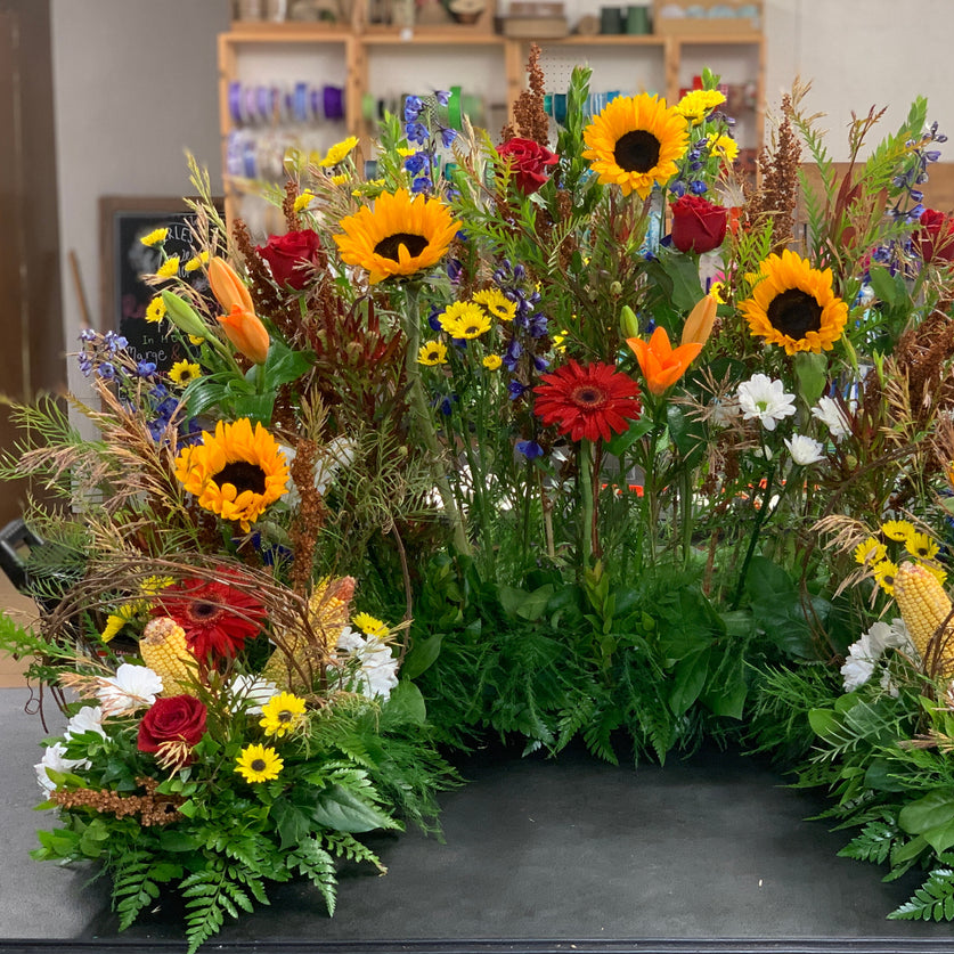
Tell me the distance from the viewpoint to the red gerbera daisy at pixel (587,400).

1.86 meters

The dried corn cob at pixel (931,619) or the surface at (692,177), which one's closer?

The dried corn cob at pixel (931,619)

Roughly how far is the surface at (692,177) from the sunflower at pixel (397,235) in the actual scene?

0.39 meters

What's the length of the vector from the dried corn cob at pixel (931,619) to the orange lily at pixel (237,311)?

0.71 meters

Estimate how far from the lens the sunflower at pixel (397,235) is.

1.81 meters

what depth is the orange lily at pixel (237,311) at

1.81 meters

